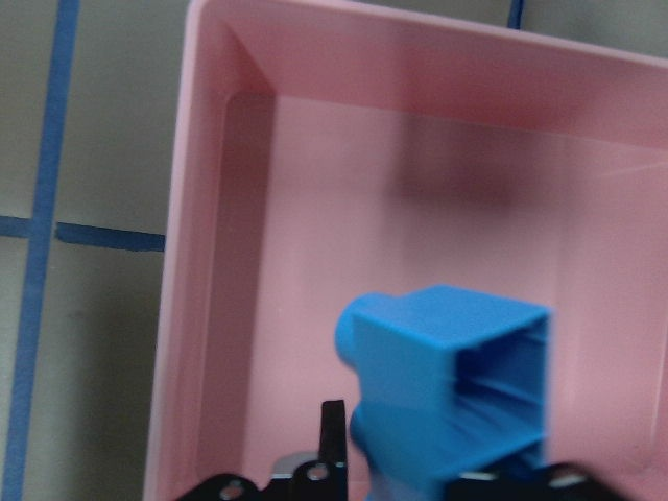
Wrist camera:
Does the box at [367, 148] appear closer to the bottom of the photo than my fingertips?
no
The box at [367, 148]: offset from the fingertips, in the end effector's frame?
right by 4 mm / up by 103 mm / forward by 130 mm
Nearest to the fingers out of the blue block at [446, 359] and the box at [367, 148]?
blue block
